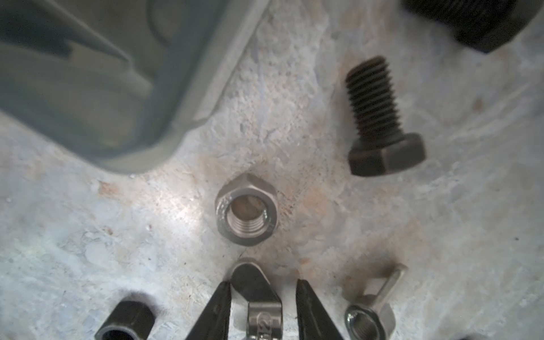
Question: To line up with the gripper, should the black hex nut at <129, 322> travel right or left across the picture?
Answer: Right.

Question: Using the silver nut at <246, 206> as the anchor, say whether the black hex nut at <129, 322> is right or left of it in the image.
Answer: Left.

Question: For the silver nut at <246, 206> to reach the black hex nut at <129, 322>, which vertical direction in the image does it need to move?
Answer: Down.

